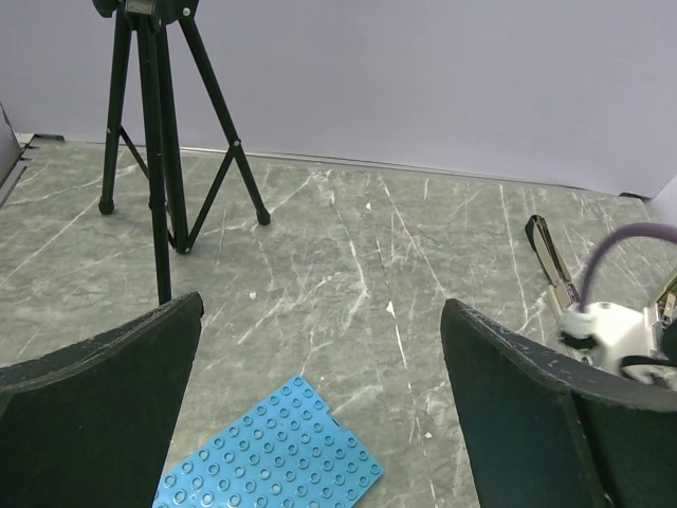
[request] how far pixel (18, 279) from the blue plate at (270, 455)
a: 13.9 inches b: 22.3 inches
[reply] a
[request] Please determine whether the blue plate at (270, 455) is closer to the camera than pixel (475, 30).
a: No b: Yes
[reply] b
[request] Could you estimate how far the tripod at (159, 159) is from the camera?
a: 22.2 inches b: 9.1 inches c: 5.8 inches d: 14.2 inches
[reply] d
[request] Need to know if the stapler at (549, 265) is further from the camera than pixel (18, 279).
a: No b: Yes
[reply] b
[request] What margin of depth does pixel (68, 196) have over pixel (41, 283)?
a: 7.4 inches b: 3.6 inches c: 15.1 inches
[reply] b
